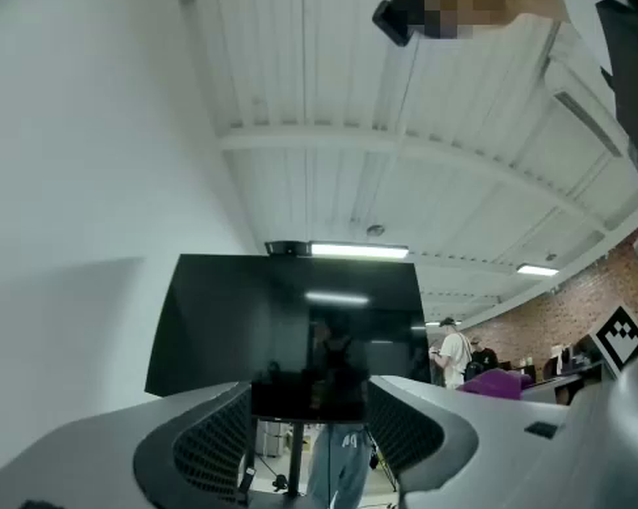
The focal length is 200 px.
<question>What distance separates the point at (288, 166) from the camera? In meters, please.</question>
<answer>approx. 1.94 m</answer>
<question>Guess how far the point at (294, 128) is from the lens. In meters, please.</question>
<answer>approx. 1.56 m</answer>
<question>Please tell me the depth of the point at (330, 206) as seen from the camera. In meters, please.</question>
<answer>approx. 2.38 m</answer>
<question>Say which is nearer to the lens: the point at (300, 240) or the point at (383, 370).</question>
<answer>the point at (383, 370)</answer>
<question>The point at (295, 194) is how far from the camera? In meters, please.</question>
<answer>approx. 2.24 m</answer>
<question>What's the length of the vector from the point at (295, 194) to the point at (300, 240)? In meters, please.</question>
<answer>approx. 0.86 m</answer>
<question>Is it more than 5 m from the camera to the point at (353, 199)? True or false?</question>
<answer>false</answer>
